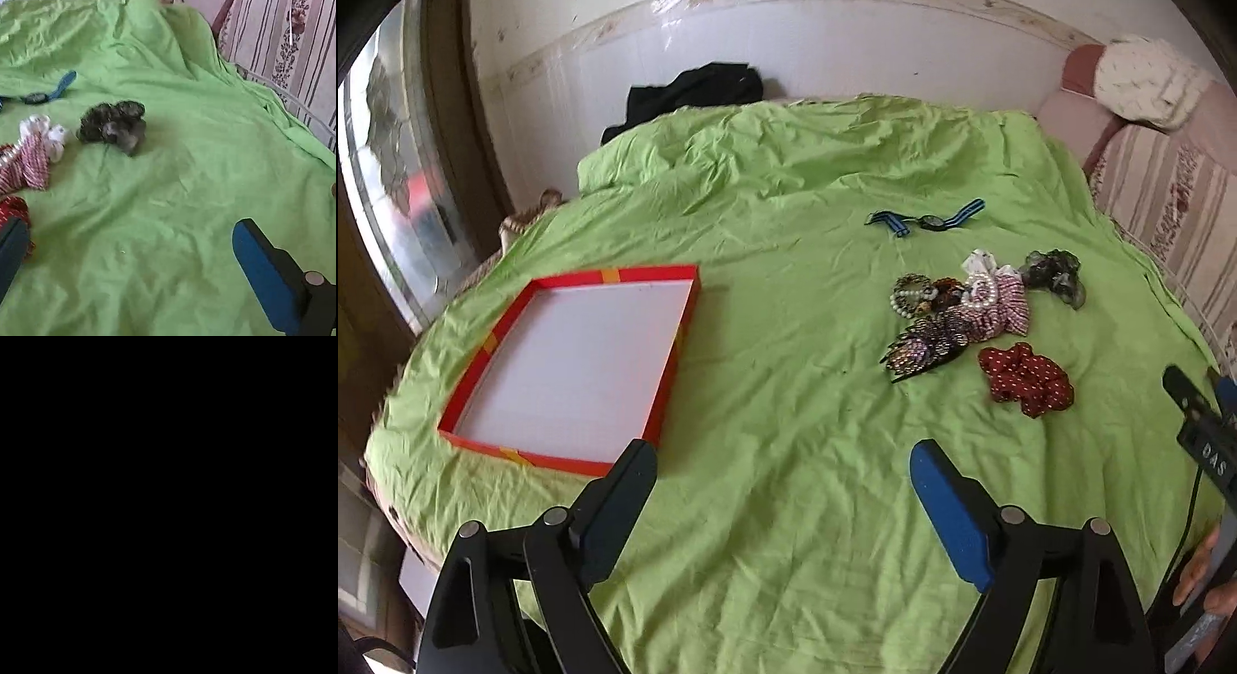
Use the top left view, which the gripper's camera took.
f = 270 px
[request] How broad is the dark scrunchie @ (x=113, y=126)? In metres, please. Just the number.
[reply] 0.085
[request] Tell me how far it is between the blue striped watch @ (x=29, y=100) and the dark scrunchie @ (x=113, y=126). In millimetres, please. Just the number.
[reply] 250
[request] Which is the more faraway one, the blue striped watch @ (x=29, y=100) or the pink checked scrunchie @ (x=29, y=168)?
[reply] blue striped watch
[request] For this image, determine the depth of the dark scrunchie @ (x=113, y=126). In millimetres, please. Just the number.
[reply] 343
